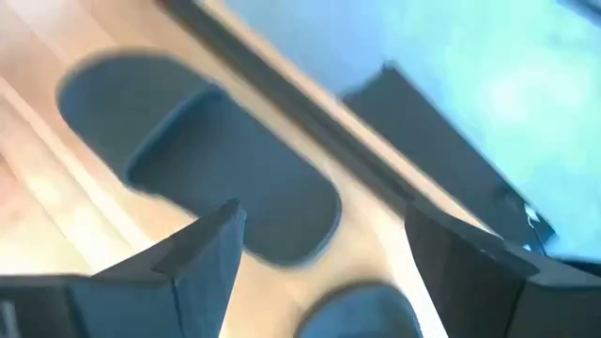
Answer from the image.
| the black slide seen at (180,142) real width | 8.5cm. |
